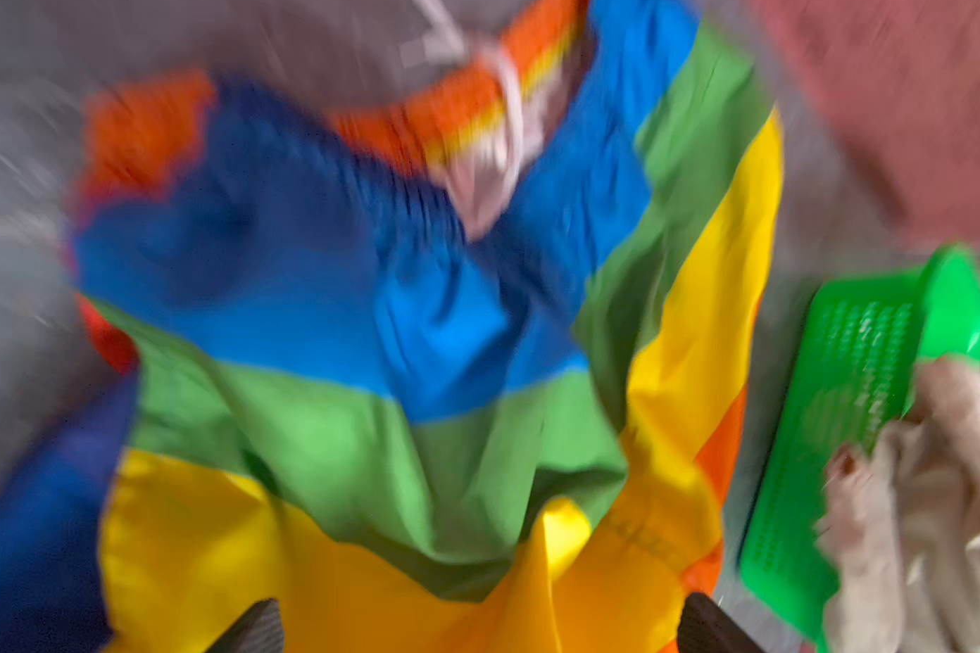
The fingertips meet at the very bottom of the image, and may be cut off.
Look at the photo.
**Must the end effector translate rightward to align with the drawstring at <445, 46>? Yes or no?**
No.

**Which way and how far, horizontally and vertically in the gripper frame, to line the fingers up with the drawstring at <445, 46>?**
Left by 0.5 in, then up by 4.2 in.

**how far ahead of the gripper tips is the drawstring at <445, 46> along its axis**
Roughly 7.8 in.

